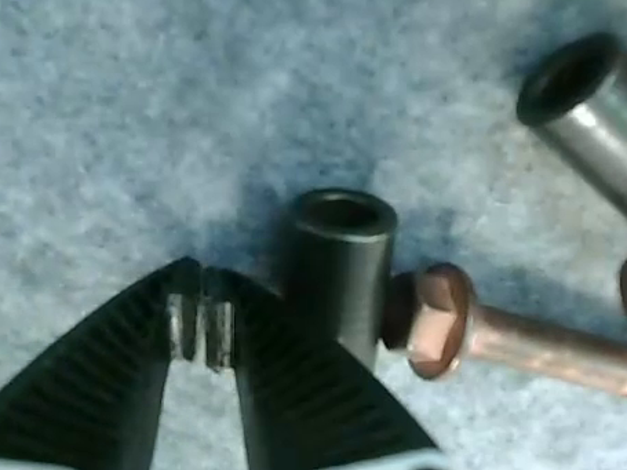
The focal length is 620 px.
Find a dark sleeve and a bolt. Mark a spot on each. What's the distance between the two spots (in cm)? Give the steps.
Dark sleeve: pixel (342, 258), depth ≈ 9.8 cm
Bolt: pixel (535, 345), depth ≈ 11.1 cm
Offset across the image ≈ 4.0 cm
Depth offset = 11.1 - 9.8 = 1.3 cm
Total distance = √(offset across the image² + depth offset²) = √(4.0² + 1.3²) = 4.2 cm
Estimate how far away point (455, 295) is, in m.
0.104
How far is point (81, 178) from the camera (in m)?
0.108
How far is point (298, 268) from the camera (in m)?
0.104
